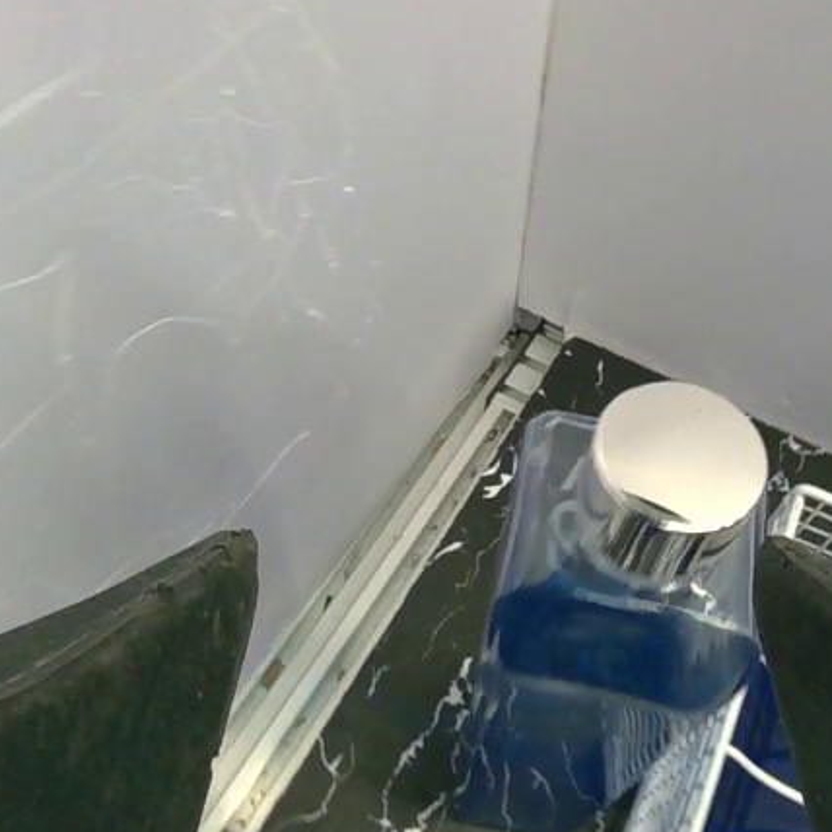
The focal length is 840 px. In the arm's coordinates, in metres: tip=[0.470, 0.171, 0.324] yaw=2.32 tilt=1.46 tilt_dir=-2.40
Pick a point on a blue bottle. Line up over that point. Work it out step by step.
Blue bottle: pixel (619, 652)
Spot straight below the gripper: (482, 656)
Gap right in the picture ~ 0.029 m
Gap up in the picture ~ -0.002 m
Picture right, in the arm's axes = (cos(yaw), sin(yaw)) = (cos(2.32), sin(2.32)) = (-0.681, 0.732)
Picture up, in the arm's axes = (-sin(yaw), cos(yaw)) = (-0.732, -0.681)
Move = gap right * picture right + gap up * picture up = 0.029 * (-0.681, 0.732) + (-0.002) * (-0.732, -0.681) = (-0.018, 0.023) m
New position = tip + move = (0.470, 0.171) + (-0.018, 0.023) = (0.452, 0.194) m
Distance to move = sqrt((-0.018)**2 + 0.023**2) = 0.029 m
Lined up before moving (within 0.02 m)? 0.029 >= 0.02, so no
